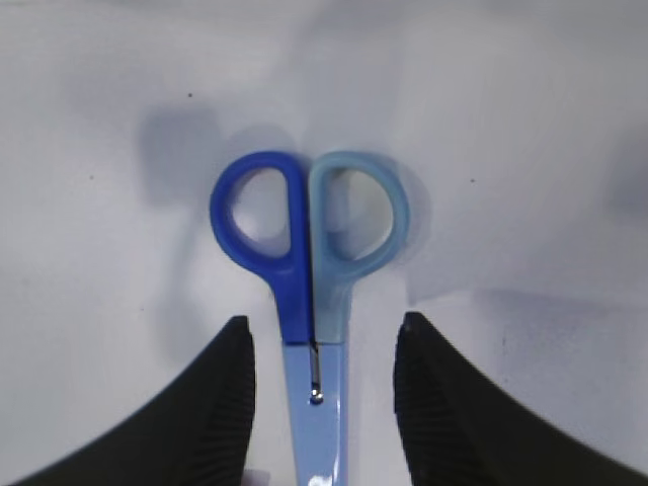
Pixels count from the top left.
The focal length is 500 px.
Looking at this photo, would you say the point at 447,165 is nearer to the camera than the point at 496,431? Write 1 for yes and 0 for no.

0

What's the camera's distance to the blue scissors at 309,253? Measure in cm. Digits only.

13.7

Would the point at 156,142 be more than 8 cm from the camera in this shot? Write 1 for yes and 0 for no.

1

Compute the depth of the point at 37,380 in camera coordinates. Measure in cm. Digits only.

16.0

Let me check the distance from the point at 37,380 to the point at 496,431. Measure in cm. Digits only.

14.8

What's the depth of the point at 354,297 in this frame? Measure in cm. Digits only.

14.5

Kindly provide the distance between the point at 354,297 and the blue scissors at 309,253. Measure in cm. Digits only.

2.0

